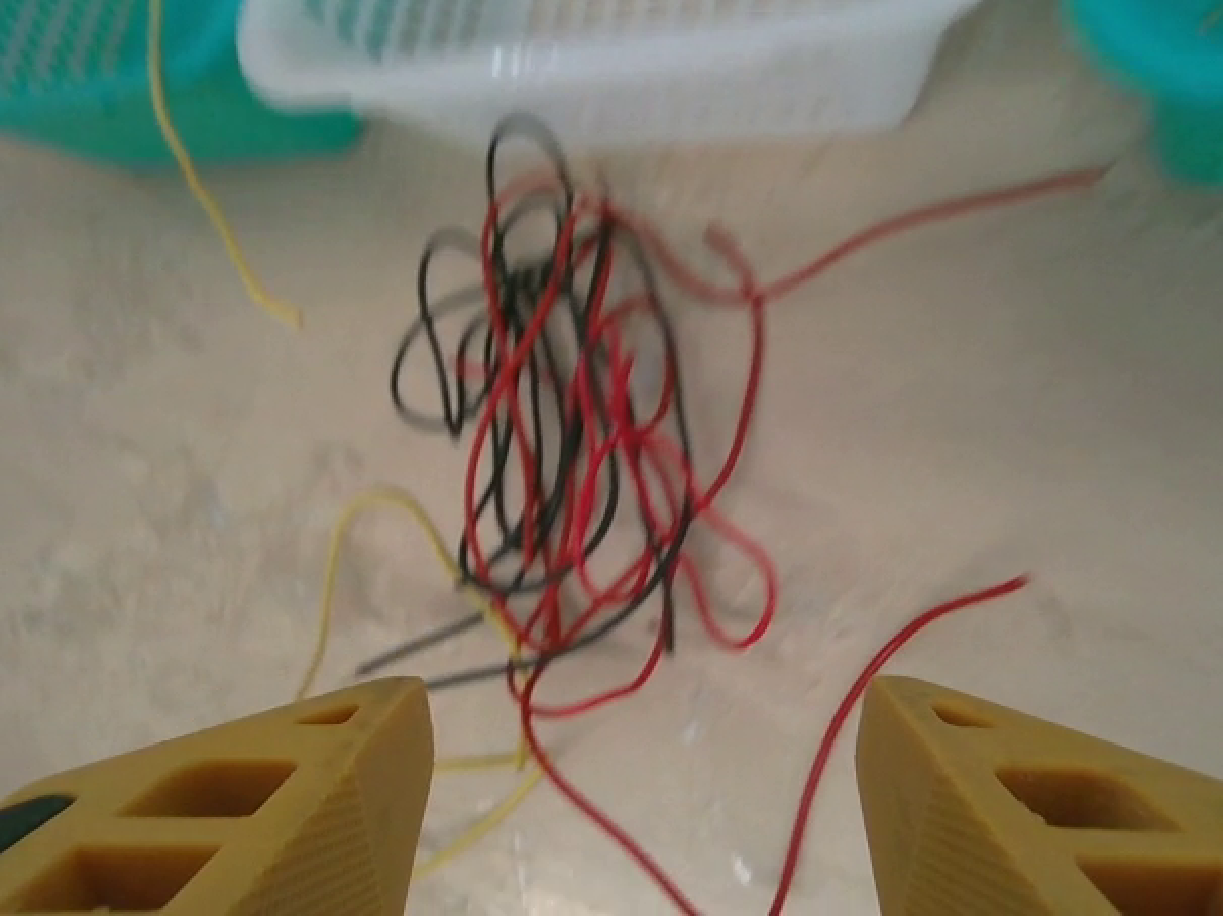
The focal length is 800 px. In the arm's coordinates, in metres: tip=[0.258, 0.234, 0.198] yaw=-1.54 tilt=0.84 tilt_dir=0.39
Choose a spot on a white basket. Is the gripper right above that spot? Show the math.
White basket: pixel (620, 43)
Where the gripper would land: (857, 690)
Gap right in the picture ≈ -0.037 m
Gap up in the picture ≈ 0.172 m
Picture right, in the arm's axes = (cos(yaw), sin(yaw)) = (cos(-1.54), sin(-1.54)) = (0.031, -1.000)
Picture up, in the arm's axes = (-sin(yaw), cos(yaw)) = (1.000, 0.031)
Move = gap right * picture right + gap up * picture up = -0.037 * (0.031, -1.000) + 0.172 * (1.000, 0.031) = (0.171, 0.042) m
New position = tip + move = (0.258, 0.234) + (0.171, 0.042) = (0.429, 0.276) m
Length of the move = sqrt(0.171^2 + 0.042^2) = 0.176 m
Lined up (within 0.02 m)? 0.176 >= 0.02, so no
